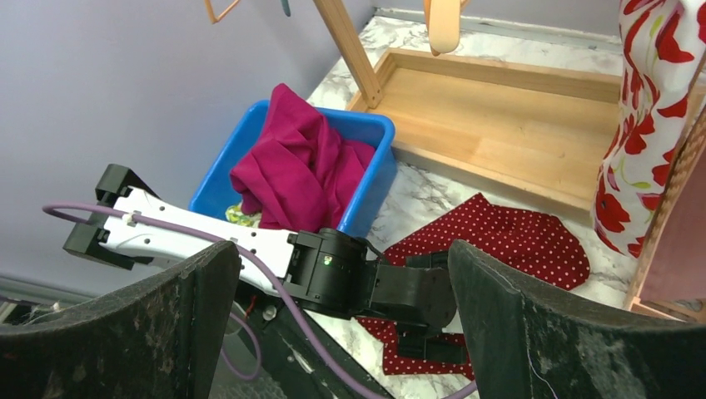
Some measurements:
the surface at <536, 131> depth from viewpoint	0.631 metres
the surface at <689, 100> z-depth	0.226 metres
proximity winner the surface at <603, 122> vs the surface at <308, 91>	the surface at <603, 122>
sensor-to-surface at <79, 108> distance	0.658 metres
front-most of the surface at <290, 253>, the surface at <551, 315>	the surface at <551, 315>
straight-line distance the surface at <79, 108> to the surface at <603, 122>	0.921 metres
